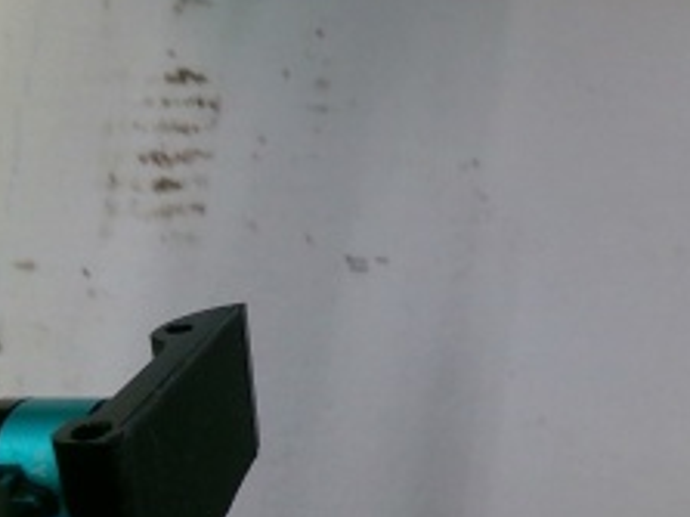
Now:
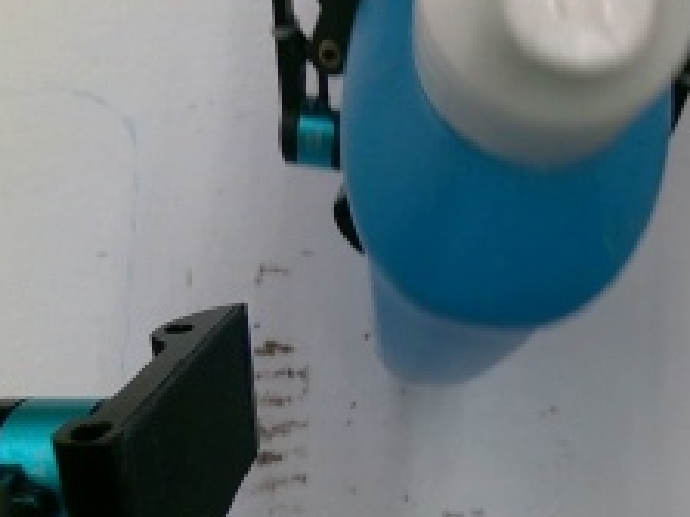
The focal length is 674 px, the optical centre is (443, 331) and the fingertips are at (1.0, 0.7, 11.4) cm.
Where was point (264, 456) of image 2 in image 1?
[166, 185]
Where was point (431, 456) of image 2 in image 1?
[340, 200]
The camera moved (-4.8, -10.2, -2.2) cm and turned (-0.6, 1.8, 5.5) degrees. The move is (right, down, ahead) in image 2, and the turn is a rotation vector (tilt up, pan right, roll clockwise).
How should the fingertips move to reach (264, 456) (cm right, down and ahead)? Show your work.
Same point in image 1: (166, 185)
Lens distortion: small
With the camera's turn undone = (166, 185) rotated by (0.6, -1.8, -5.5) degrees = (127, 204)
Parallax in y = 204 − 456 = -252 px
Pixels from centre = 204 − 331 = -127 px
Depth = (focal length × move down − pixels from centre × move ahead) ÷ parallax = (674 × (-10.2) − (-127) × (-2.2)) ÷ (-252) = (-6874.8 − 279.4) ÷ (-252) = -7154.2 ÷ (-252) = 28.4 cm
Right of the camera = (x − centre x) × depth ÷ focal length = (264 − 443) × 28.4 ÷ 674 = -7.5 cm
Down from the camera = (y − centre y) × depth ÷ focal length = (456 − 331) × 28.4 ÷ 674 = 5.3 cm
Offset = (right, down, depth) − fingertips = (-7.5, 5.3, 28.4) − (1.0, 0.7, 11.4) = (-8.5, 4.6, 17.0) cm
Between the fingers? no
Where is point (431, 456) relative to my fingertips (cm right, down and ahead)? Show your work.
Same point in image 1: (340, 200)
Lens distortion: small
With the camera's turn undone = (340, 200) rotated by (0.6, -1.8, -5.5) degrees = (305, 203)
Parallax in y = 203 − 456 = -253 px
Pixels from centre = 203 − 331 = -128 px
Depth = (focal length × move down − pixels from centre × move ahead) ÷ parallax = (674 × (-10.2) − (-128) × (-2.2)) ÷ (-253) = (-6874.8 − 281.6) ÷ (-253) = -7156.4 ÷ (-253) = 28.3 cm
Right of the camera = (x − centre x) × depth ÷ focal length = (431 − 443) × 28.3 ÷ 674 = -0.5 cm
Down from the camera = (y − centre y) × depth ÷ focal length = (456 − 331) × 28.3 ÷ 674 = 5.2 cm
Offset = (right, down, depth) − fingertips = (-0.5, 5.2, 28.3) − (1.0, 0.7, 11.4) = (-1.5, 4.5, 16.9) cm
Between the fingers? no
